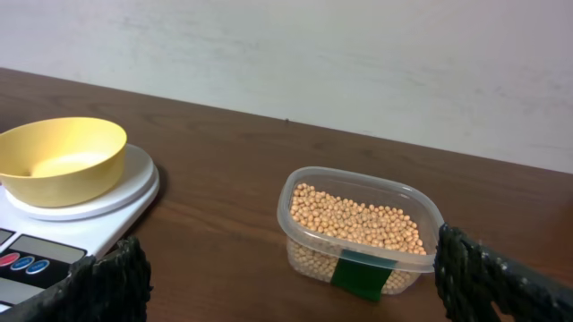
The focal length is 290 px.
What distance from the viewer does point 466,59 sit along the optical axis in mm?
514

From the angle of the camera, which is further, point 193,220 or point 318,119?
point 318,119

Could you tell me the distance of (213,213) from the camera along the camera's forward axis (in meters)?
0.35

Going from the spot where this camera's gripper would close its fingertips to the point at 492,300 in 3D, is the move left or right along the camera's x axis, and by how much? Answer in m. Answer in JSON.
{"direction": "right", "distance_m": 0.048}

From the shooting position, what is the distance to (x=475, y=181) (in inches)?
19.90

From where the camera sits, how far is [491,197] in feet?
1.54

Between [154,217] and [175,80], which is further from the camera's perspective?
[175,80]

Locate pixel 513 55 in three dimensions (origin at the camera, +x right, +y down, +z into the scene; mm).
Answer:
(400, -182, 501)

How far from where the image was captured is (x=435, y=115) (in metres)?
0.57

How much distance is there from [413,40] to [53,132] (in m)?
0.56

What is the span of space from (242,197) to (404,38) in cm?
40.0

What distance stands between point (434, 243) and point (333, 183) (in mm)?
116

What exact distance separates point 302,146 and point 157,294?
34.6 cm

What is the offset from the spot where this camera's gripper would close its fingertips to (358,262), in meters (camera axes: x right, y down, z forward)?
(0.062, 0.050, 0.144)

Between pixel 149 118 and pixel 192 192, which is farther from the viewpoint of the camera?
pixel 149 118

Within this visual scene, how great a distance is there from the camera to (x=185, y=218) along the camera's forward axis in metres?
0.34

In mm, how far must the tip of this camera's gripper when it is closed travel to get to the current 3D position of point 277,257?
225

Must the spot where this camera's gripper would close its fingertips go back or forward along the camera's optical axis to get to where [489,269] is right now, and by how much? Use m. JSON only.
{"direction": "back", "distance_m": 0.024}

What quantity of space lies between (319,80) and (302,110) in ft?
0.23

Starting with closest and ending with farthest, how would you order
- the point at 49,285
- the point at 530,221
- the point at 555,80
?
the point at 49,285
the point at 530,221
the point at 555,80

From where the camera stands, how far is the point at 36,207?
0.28 meters

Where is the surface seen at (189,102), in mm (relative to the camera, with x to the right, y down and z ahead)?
(-207, -125, 638)

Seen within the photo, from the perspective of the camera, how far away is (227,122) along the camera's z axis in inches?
22.81

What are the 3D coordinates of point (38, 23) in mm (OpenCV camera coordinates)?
(-515, -286, 606)

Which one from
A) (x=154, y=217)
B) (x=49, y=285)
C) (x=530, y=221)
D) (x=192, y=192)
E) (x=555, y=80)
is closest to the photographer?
(x=49, y=285)

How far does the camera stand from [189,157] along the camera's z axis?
1.483 feet

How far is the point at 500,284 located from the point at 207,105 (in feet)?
2.05
